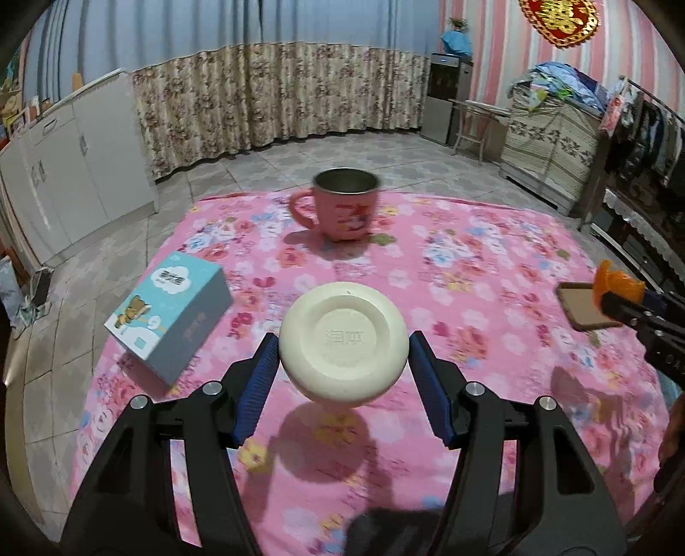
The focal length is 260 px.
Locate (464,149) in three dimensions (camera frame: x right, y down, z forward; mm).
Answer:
(1262, -1273, 2331)

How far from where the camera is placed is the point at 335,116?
2.193 meters

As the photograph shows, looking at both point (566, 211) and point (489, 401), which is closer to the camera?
point (489, 401)

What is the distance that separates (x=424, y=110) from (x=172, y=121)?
8.021 feet

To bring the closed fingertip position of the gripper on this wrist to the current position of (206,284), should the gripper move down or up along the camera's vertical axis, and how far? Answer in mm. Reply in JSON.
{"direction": "up", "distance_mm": 25}

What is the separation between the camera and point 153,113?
49.81 inches

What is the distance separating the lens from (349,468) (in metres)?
0.139

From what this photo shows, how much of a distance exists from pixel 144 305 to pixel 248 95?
2.104m

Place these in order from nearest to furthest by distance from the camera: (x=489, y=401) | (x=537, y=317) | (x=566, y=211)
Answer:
(x=489, y=401), (x=537, y=317), (x=566, y=211)

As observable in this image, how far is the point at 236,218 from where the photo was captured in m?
0.349

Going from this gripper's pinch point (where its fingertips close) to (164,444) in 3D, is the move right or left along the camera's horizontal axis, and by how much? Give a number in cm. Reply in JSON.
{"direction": "left", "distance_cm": 5.3}

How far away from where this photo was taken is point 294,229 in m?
0.329

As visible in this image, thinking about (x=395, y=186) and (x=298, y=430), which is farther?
(x=395, y=186)

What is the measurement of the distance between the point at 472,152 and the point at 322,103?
1.542 meters

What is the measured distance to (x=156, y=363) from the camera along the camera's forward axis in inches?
5.88

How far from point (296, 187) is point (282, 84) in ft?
3.594

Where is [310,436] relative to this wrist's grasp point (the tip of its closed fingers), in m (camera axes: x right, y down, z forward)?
(-0.022, 0.078, 0.025)

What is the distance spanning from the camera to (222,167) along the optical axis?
172.6cm

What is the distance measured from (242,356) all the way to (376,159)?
75.45 inches

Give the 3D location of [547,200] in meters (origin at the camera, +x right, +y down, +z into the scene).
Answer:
(1.626, -0.565, 1.577)

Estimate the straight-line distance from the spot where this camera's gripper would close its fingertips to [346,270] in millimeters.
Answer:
152

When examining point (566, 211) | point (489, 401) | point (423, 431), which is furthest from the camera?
point (566, 211)

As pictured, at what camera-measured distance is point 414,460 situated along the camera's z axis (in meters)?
0.141

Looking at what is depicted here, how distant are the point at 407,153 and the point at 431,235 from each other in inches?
78.79

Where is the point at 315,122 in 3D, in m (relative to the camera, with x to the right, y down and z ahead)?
(-0.250, -1.363, 2.141)

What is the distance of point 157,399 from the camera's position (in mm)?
158

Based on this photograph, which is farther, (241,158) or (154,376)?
(241,158)
